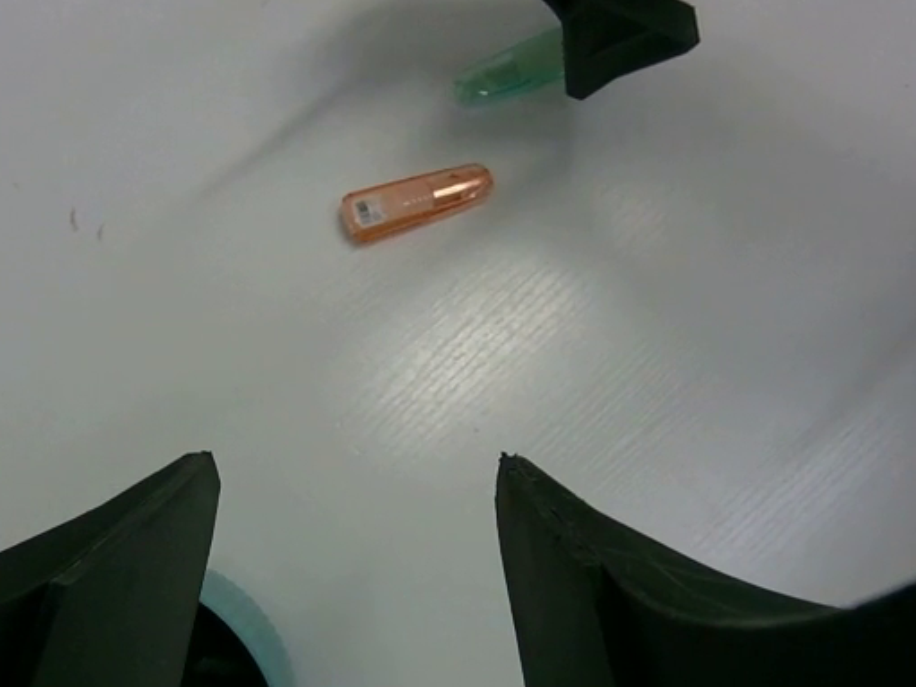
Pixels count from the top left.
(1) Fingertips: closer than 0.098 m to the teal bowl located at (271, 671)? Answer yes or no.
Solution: No.
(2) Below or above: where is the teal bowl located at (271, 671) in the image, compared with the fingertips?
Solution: Below.
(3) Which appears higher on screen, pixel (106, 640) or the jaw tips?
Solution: The jaw tips.
